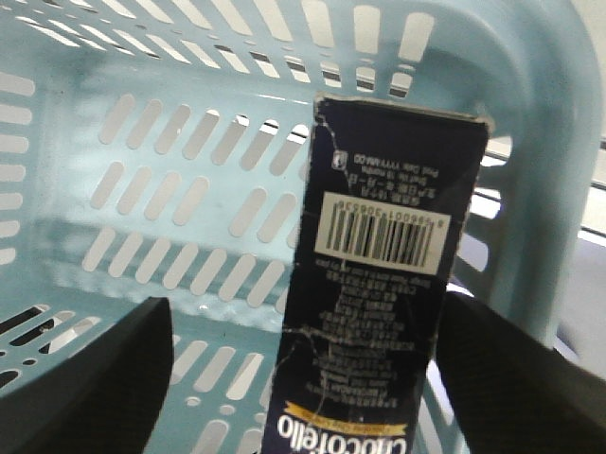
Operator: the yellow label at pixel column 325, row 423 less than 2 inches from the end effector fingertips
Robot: Yep
